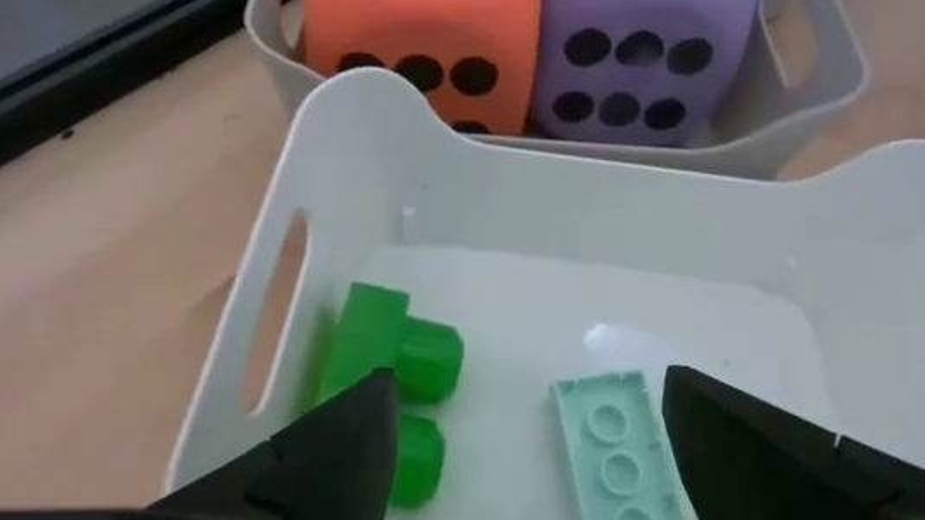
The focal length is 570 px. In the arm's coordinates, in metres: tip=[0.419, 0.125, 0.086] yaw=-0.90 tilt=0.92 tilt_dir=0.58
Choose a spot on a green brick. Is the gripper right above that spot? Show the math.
Green brick: pixel (426, 362)
Going straight down, the gripper lands at: (480, 486)
Offset right in the image ≈ -0.018 m
Offset up in the image ≈ 0.030 m
Image right, in the arm's axes = (cos(yaw), sin(yaw)) = (cos(-0.90), sin(-0.90)) = (0.622, -0.783)
Image up, in the arm's axes = (-sin(yaw), cos(yaw)) = (0.783, 0.622)
Move = offset right * image right + offset up * image up = -0.018 * (0.622, -0.783) + 0.030 * (0.783, 0.622) = (0.012, 0.033) m
Goal = tip + move = (0.419, 0.125) + (0.012, 0.033) = (0.431, 0.158) m
Length of the move = sqrt(0.012^2 + 0.033^2) = 0.035 m
Lined up (within 0.02 m)? 0.035 >= 0.02, so no
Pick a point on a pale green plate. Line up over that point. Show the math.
Pale green plate: pixel (618, 473)
Going straight down, the gripper lands at: (480, 486)
Offset right in the image ≈ 0.045 m
Offset up in the image ≈ 0.004 m
Image right, in the arm's axes = (cos(yaw), sin(yaw)) = (cos(-0.90), sin(-0.90)) = (0.622, -0.783)
Image up, in the arm's axes = (-sin(yaw), cos(yaw)) = (0.783, 0.622)
Move = offset right * image right + offset up * image up = 0.045 * (0.622, -0.783) + 0.004 * (0.783, 0.622) = (0.031, -0.033) m
Goal = tip + move = (0.419, 0.125) + (0.031, -0.033) = (0.450, 0.092) m
Length of the move = sqrt(0.031^2 + (-0.033)^2) = 0.045 m
Already lined up (within 0.02 m)? 0.045 >= 0.02, so no
